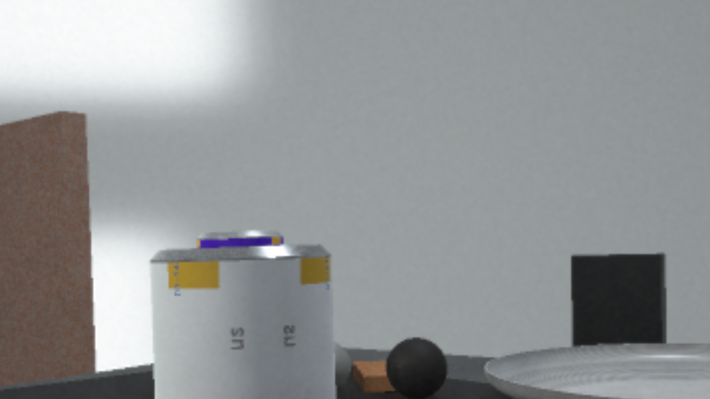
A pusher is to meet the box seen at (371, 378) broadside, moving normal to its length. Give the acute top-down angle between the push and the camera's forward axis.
About 84°.
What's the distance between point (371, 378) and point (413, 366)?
About 5.6 cm.
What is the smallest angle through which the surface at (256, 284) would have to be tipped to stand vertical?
About 0°.
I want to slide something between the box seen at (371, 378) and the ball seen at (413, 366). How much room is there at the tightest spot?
About 1.0 cm.
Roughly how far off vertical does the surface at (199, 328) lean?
About 0°.
